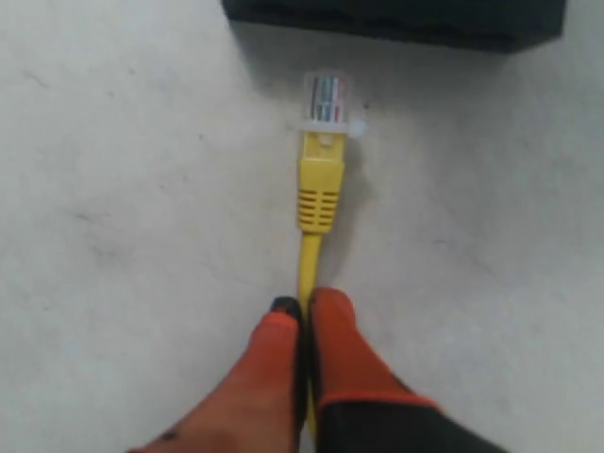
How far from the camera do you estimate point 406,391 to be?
2.92 inches

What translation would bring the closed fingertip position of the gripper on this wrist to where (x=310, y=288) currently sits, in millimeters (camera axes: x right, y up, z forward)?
(1, 12, 4)

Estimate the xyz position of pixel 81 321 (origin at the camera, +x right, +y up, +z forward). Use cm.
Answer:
(-6.4, -3.3, 13.7)

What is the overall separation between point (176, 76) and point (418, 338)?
0.11 metres

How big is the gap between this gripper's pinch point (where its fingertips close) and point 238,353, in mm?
31

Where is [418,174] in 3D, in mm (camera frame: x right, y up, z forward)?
(35, 10, 139)

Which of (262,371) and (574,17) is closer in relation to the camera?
(262,371)

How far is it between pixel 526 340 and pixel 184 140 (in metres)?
0.12

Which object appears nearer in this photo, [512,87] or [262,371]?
[262,371]

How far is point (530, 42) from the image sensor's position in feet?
0.39

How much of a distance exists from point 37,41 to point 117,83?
2.3 cm

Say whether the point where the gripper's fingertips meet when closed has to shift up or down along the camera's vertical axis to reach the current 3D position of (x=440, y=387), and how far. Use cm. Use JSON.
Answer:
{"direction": "down", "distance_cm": 2.3}

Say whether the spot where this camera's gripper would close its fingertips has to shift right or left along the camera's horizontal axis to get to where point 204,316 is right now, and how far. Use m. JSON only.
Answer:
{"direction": "left", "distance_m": 0.030}

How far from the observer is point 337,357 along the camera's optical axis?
8.5 cm

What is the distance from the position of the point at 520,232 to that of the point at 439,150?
0.119 ft

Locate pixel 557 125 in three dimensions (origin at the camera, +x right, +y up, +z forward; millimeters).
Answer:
(77, 24, 141)

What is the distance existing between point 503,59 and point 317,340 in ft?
0.33

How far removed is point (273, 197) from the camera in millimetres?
136

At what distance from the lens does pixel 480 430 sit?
15.1 cm

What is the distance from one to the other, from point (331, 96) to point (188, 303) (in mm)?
73

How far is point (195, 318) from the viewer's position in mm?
139

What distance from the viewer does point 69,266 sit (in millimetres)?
134

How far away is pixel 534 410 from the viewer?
0.15m

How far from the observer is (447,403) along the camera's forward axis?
14.9 cm
